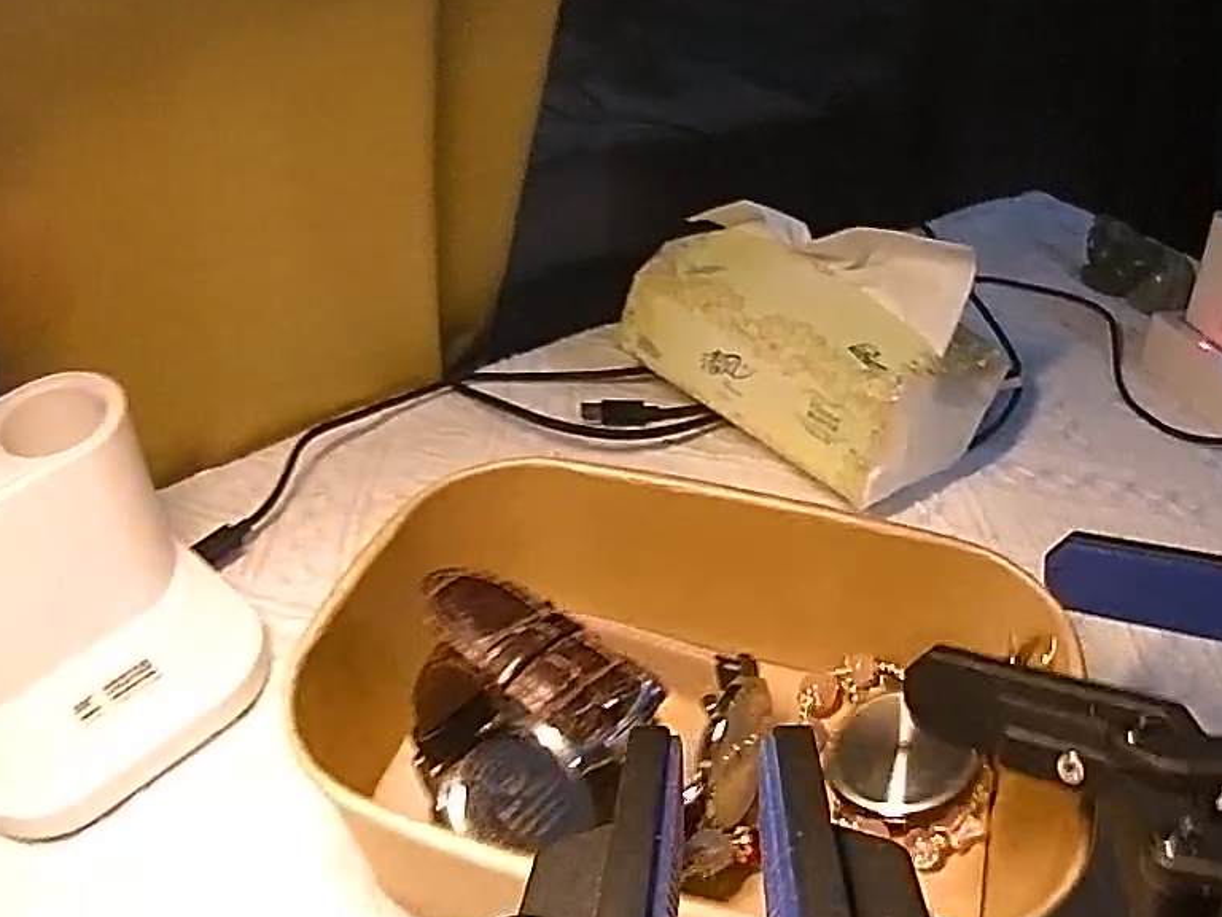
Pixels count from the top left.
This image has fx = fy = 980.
To get the tissue pack at (805, 351) over to the brown-strap watch at (537, 666), would it have to move closer to the camera or farther from the camera? Answer: closer
Does the gold tray at (567, 503) lie farther from the camera than the brown-strap watch at (537, 666), or closer to it? Answer: farther
In comparison with the tissue pack at (805, 351), is the gold tray at (567, 503) positioned left or right in the photo? Answer: left
Moving the brown-strap watch at (537, 666) horizontally to reach the tissue pack at (805, 351): right or left? Answer: right
With an aperture of 20 cm, is the gripper too narrow for the tissue pack at (805, 351)? Answer yes or no. Answer: no
Up or down in the image: which way must the tissue pack at (805, 351) move to reach the gold tray at (567, 503)? Answer: down
Which vertical direction in the frame gets the brown-strap watch at (537, 666) over to the tissue pack at (805, 351)? Answer: up
